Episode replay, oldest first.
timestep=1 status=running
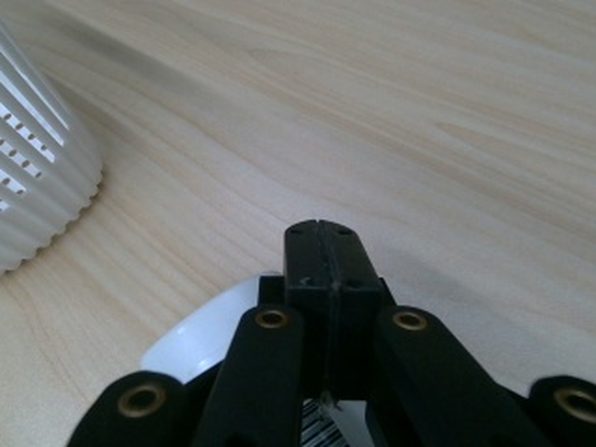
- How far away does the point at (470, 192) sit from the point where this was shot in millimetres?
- 155 mm
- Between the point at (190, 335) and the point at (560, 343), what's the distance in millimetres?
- 112 mm
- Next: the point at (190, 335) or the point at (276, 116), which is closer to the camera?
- the point at (190, 335)
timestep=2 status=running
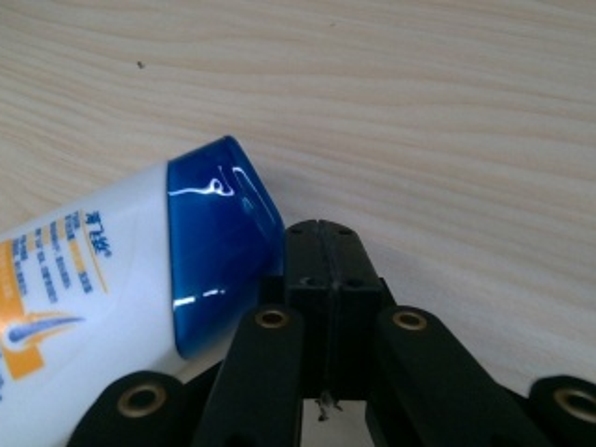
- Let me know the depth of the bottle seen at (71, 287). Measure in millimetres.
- 94 mm
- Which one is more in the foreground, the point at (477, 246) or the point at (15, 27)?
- the point at (477, 246)
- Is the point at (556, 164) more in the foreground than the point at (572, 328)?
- no
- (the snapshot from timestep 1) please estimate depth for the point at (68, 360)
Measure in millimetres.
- 144 mm
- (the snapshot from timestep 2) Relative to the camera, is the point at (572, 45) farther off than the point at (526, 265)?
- yes
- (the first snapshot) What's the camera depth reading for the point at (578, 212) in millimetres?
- 147 mm
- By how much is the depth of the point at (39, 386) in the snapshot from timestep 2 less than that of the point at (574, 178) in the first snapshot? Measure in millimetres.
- 64 mm
